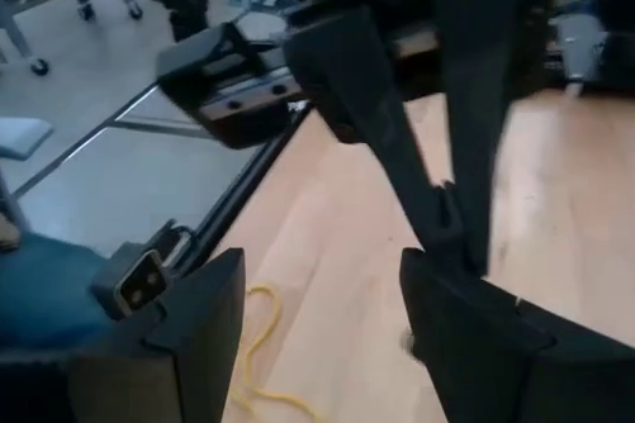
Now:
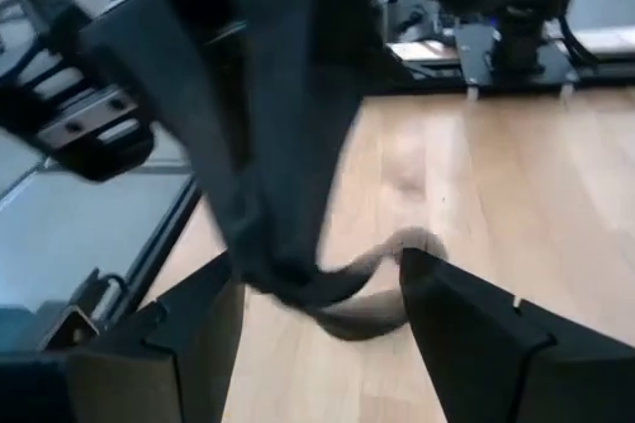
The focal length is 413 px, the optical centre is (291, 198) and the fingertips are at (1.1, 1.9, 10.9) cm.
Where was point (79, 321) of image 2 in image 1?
[152, 266]
